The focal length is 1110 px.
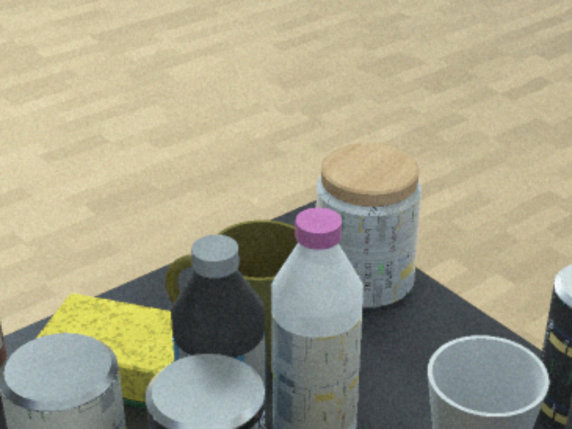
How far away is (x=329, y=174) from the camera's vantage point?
89.7 centimetres

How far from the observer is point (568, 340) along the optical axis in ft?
2.516

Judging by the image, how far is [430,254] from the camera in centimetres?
207.0

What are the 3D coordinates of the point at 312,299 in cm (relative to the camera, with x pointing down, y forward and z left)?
(5.6, 73.0, -1.8)

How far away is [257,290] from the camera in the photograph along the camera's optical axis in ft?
2.747

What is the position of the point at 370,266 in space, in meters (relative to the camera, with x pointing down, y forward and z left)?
(0.043, 0.911, -0.069)

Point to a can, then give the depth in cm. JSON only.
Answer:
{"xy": [66, 423], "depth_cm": 69.6}

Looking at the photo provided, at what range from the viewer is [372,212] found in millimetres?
884

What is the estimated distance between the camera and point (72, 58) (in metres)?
2.746

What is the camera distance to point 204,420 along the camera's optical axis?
674 millimetres

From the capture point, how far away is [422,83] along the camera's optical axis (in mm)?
2653

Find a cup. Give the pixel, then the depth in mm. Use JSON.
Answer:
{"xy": [486, 387], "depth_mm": 791}
